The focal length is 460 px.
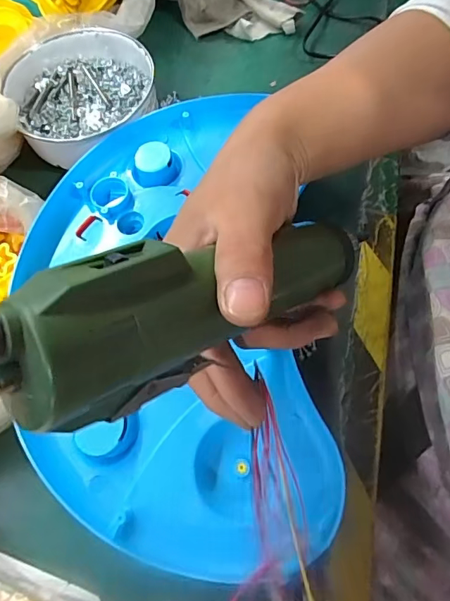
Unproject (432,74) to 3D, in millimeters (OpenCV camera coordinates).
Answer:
(135, -148, 276)

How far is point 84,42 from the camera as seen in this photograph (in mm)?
417

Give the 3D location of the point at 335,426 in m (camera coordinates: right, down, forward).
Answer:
(0.076, 0.080, 0.342)

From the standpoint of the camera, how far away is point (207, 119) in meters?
0.389

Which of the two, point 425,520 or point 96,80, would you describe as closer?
point 425,520

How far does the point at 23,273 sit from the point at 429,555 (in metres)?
0.350

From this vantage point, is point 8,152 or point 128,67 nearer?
point 8,152

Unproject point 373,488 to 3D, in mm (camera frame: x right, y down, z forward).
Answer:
(96, 114, 329)

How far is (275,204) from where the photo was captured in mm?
197

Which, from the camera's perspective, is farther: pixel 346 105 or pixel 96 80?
pixel 96 80

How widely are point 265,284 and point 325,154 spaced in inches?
5.14

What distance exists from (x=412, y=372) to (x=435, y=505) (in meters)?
0.083

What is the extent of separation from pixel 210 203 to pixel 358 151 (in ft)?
0.429

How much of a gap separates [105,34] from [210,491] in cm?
40.6

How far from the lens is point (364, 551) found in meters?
0.321

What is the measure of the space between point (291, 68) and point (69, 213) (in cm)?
28.7

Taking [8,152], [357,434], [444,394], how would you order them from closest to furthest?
[444,394] < [357,434] < [8,152]

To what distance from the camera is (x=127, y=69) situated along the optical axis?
43.4 centimetres

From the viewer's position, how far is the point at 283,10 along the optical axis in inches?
18.34

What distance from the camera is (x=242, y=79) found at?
18.36 inches

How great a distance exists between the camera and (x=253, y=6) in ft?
1.567

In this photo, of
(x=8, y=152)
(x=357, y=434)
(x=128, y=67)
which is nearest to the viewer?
(x=357, y=434)

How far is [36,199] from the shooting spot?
362 mm
